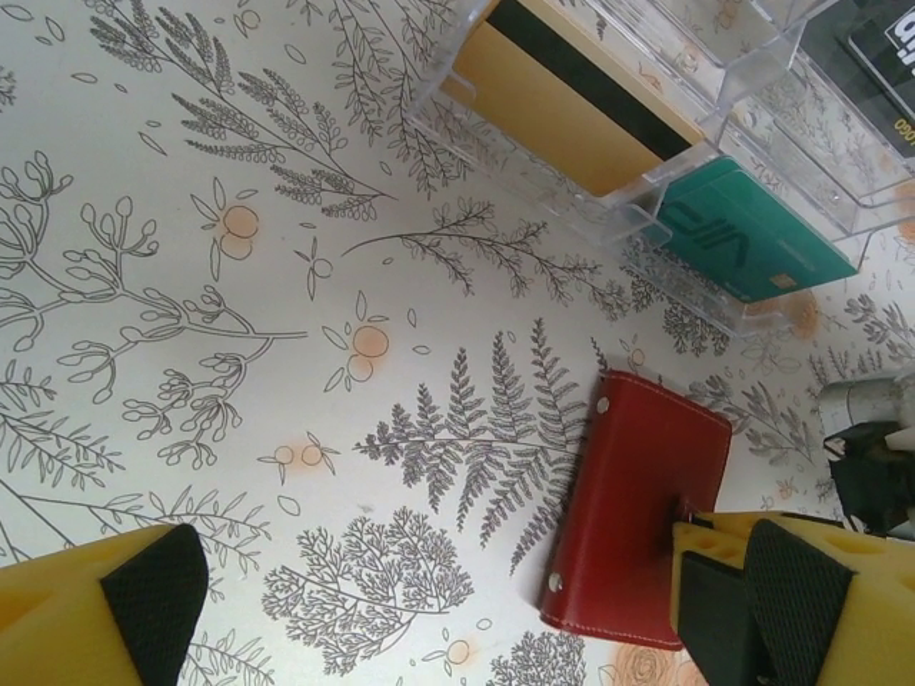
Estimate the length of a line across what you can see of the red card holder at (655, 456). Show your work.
True span ≈ 10.3 cm
Opposite edges: (607, 637), (667, 390)
Span in the image = sqrt((667 - 607)^2 + (637 - 390)^2) = 254 px
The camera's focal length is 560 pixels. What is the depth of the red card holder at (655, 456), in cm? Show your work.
Distance from the camera = focal length * true span / span in the image = 560 * 10.3 / 254 = 22.7 cm
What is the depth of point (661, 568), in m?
0.234
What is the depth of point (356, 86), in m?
0.197
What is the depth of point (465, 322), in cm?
21.4
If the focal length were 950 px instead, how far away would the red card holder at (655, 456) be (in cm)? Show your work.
Distance from the camera = focal length * true span / span in the image = 950 * 10.3 / 254 = 38.5 cm
